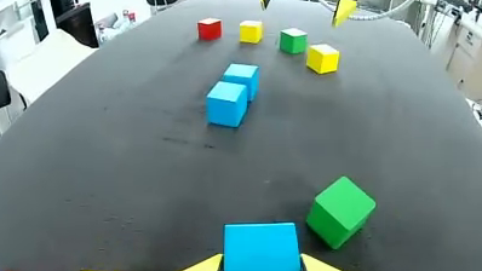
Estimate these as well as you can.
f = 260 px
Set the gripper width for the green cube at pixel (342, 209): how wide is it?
3.9 centimeters or so.
